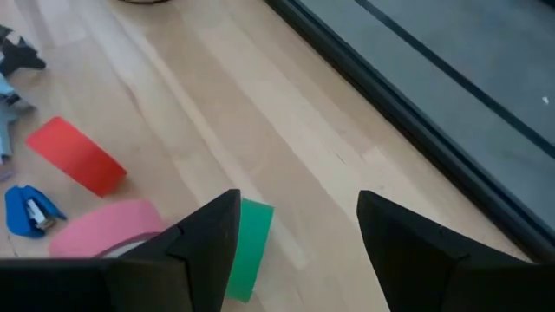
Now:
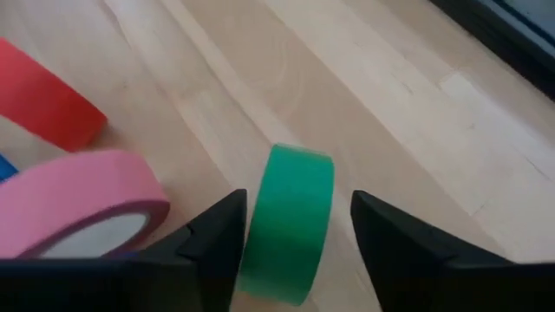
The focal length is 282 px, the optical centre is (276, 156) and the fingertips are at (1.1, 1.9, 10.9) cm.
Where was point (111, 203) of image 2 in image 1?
[133, 234]
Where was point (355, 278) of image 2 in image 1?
[292, 290]
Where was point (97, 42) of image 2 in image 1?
[120, 116]
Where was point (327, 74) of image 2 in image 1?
[284, 145]
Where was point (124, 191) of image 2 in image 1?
[143, 226]
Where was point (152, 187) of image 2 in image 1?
[157, 223]
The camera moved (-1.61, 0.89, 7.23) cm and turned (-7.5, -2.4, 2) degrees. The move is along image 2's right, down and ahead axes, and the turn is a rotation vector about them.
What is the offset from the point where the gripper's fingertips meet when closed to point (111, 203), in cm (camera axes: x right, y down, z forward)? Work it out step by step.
Same point in image 1: (133, 234)
Lens distortion: small
With the camera's turn undone = (133, 234) rotated by (7.5, 2.4, -2) degrees = (153, 199)
Parallax in x = 153 − 111 = 42 px
Pixels from centre = 153 − 276 = -123 px
Depth = (focal length × move right − pixels from centre × move ahead) ÷ parallax = (282 × (-1.61) − (-123) × 7.23) ÷ 42 = (-454.02 − (-889.29)) ÷ 42 = 435.27 ÷ 42 = 10.4 cm
Right of the camera = (x − centre x) × depth ÷ focal length = (111 − 276) × 10.4 ÷ 282 = -6.1 cm
Down from the camera = (y − centre y) × depth ÷ focal length = (203 − 156) × 10.4 ÷ 282 = 1.7 cm
From the fingertips = (right, down, depth) − fingertips = (-6.1, 1.7, 10.4) − (1.1, 1.9, 10.9) = (-7.2, -0.2, -0.5) cm
If I closed now, would that point be between the fingertips? no
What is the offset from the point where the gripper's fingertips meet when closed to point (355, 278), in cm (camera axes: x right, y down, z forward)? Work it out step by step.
Same point in image 1: (292, 290)
Lens distortion: small
With the camera's turn undone = (292, 290) rotated by (7.5, 2.4, -2) degrees = (307, 247)
Parallax in x = 307 − 355 = -48 px
Pixels from centre = 307 − 276 = 31 px
Depth = (focal length × move right − pixels from centre × move ahead) ÷ parallax = (282 × (-1.61) − 31 × 7.23) ÷ (-48) = (-454.02 − 224.13) ÷ (-48) = -678.15 ÷ (-48) = 14.1 cm
Right of the camera = (x − centre x) × depth ÷ focal length = (355 − 276) × 14.1 ÷ 282 = 3.9 cm
Down from the camera = (y − centre y) × depth ÷ focal length = (278 − 156) × 14.1 ÷ 282 = 6.1 cm
From the fingertips = (right, down, depth) − fingertips = (3.9, 6.1, 14.1) − (1.1, 1.9, 10.9) = (2.8, 4.2, 3.2) cm
If I closed now, would that point be between the fingertips? no
